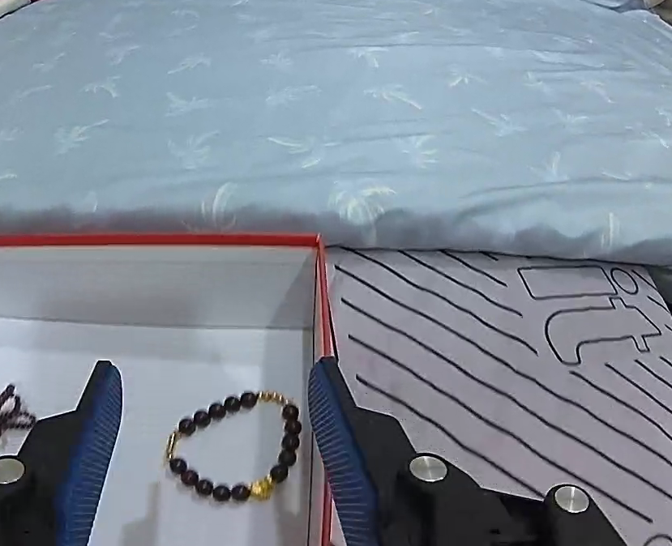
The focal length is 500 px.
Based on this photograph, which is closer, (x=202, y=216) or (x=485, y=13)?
(x=202, y=216)

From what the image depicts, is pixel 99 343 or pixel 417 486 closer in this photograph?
pixel 417 486

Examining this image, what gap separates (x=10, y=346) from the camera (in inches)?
9.65

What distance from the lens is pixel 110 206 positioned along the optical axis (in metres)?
0.291

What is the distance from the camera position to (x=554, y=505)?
0.074 meters

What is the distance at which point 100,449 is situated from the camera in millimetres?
89

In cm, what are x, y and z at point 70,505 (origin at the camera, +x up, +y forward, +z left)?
(-3.9, 6.8, 4.1)

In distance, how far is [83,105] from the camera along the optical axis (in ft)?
1.270

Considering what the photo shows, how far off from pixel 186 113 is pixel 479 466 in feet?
1.084

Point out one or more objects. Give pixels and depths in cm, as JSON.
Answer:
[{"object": "pale blue pillow", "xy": [334, 95], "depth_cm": 40.7}, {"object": "red box", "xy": [322, 322], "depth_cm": 19.8}]

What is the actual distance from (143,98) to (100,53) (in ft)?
0.513

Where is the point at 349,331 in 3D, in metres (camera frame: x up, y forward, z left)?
(-0.032, 0.273, -0.008)

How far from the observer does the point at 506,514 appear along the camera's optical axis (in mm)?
76

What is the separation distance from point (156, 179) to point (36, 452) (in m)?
0.263

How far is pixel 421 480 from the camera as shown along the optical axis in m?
0.079

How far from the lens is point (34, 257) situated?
228 mm

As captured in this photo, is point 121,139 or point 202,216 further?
point 121,139

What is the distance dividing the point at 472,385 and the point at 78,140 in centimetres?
32.8
